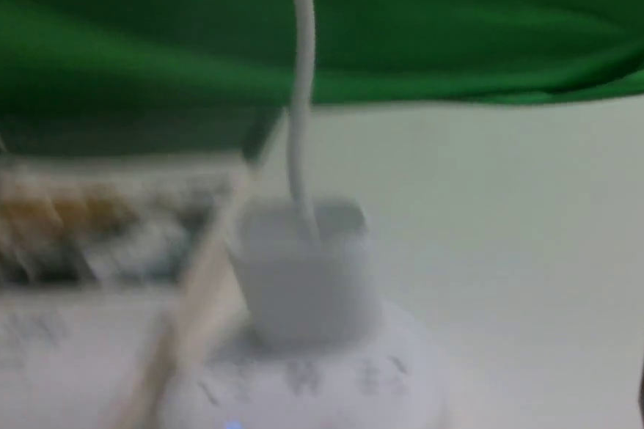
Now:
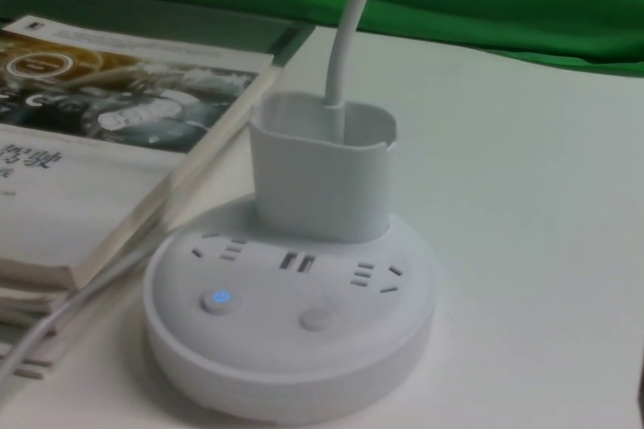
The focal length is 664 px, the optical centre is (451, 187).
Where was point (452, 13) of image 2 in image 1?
[411, 75]
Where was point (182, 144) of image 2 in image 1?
[173, 270]
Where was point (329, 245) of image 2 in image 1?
[329, 349]
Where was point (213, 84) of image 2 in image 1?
[193, 203]
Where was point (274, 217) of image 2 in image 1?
[271, 332]
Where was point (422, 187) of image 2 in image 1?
[411, 261]
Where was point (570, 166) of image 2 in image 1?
[550, 207]
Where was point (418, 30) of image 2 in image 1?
[382, 97]
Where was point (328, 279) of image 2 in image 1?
[336, 390]
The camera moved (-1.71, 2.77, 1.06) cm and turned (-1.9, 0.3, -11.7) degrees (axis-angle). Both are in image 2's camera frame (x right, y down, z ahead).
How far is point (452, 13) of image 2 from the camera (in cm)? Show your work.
Match in image 1: (411, 75)
Lens distortion: small
Corrected for the turn = (411, 75) rotated by (1.9, -0.3, 11.7) degrees = (433, 46)
Parallax in y = 46 - 13 = 33 px
Pixels from centre = 46 - 187 = -141 px
Depth = (focal length * move down - pixels from centre * move ahead) / parallax = (664 * 2.77 - (-141) * 1.06) / 33 = (1839.28 - (-149.46)) / 33 = 1988.74 / 33 = 60.3 cm
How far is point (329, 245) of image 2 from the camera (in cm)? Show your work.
Match in image 1: (329, 349)
Lens distortion: small
Corrected for the turn = (329, 349) rotated by (1.9, -0.3, 11.7) degrees = (298, 298)
Parallax in y = 298 - 245 = 53 px
Pixels from centre = 298 - 187 = 111 px
Depth = (focal length * move down - pixels from centre * move ahead) / parallax = (664 * 2.77 - 111 * 1.06) / 53 = (1839.28 - 117.66) / 53 = 1721.62 / 53 = 32.5 cm
